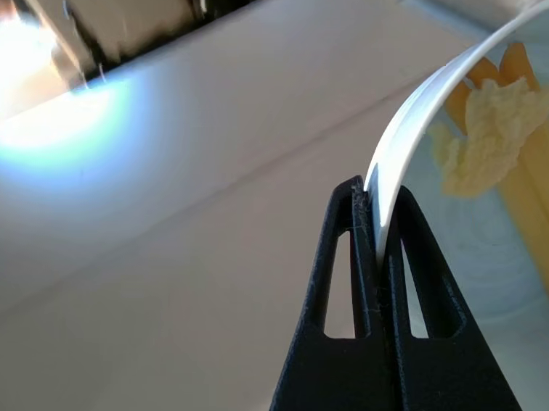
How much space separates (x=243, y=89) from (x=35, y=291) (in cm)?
34.4

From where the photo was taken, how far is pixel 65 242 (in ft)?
1.722

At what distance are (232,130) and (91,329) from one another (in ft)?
0.896

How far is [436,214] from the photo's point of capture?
16.5cm

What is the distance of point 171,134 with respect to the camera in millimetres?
615

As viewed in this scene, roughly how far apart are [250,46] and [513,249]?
0.621 metres

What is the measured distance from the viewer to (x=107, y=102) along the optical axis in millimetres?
717

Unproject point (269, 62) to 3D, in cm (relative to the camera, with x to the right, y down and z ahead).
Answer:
(-0.5, -20.1, 67.5)

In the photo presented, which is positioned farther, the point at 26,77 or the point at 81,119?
the point at 26,77

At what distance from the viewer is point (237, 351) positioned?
1.223ft

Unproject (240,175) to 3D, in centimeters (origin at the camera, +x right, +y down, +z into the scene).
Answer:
(-3.6, -3.2, 52.1)

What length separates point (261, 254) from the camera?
1.426ft

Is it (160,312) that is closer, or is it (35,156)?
(160,312)

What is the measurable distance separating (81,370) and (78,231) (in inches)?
6.81

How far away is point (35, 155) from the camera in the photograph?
0.673 m

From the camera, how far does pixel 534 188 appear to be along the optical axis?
0.526 ft

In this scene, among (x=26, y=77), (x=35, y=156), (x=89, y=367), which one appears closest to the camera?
(x=89, y=367)

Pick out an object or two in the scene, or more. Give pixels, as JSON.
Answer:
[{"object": "pale flake", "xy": [490, 138]}]
